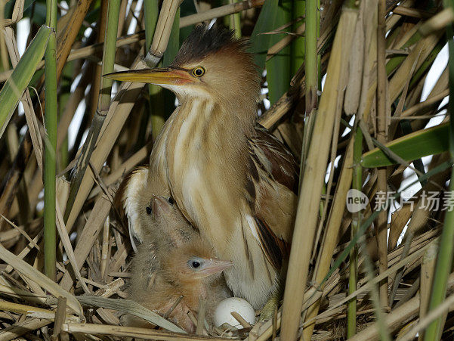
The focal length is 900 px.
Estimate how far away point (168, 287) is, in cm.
69.0
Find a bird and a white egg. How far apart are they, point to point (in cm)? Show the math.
Bird: pixel (225, 159), depth ≈ 66.3 cm
White egg: pixel (233, 308), depth ≈ 65.2 cm
Difference in the image plane ≈ 10.8 cm
Depth difference = 66.3 - 65.2 = 1.1 cm
Total distance = √(difference in the image plane² + depth difference²) = √(10.8² + 1.1²) = 10.9 cm
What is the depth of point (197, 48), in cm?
66.0
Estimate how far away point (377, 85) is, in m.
0.527
